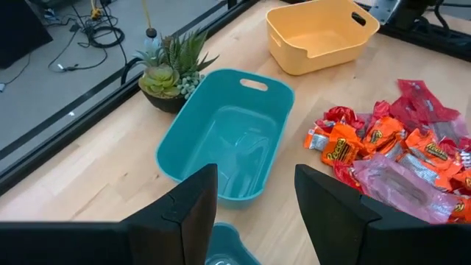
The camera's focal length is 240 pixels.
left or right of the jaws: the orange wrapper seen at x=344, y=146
Right!

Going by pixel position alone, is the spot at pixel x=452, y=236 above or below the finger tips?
The spot at pixel x=452, y=236 appears below the finger tips in the camera image.

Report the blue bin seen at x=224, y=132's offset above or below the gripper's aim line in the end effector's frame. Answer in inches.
For the arm to point straight at the blue bin seen at x=224, y=132, its up/down shift in the tool frame is 3.2 in down.

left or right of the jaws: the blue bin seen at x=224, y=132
Left!

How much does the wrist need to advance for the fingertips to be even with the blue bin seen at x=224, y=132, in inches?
Around 11.4 in forward.

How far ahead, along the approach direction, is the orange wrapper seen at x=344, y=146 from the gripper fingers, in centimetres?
About 23.2 cm.

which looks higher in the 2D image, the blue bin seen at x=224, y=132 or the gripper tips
The blue bin seen at x=224, y=132 is higher in the 2D image.

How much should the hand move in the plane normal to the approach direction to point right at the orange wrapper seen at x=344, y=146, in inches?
Move the gripper 5.8 in right and 3.2 in down.

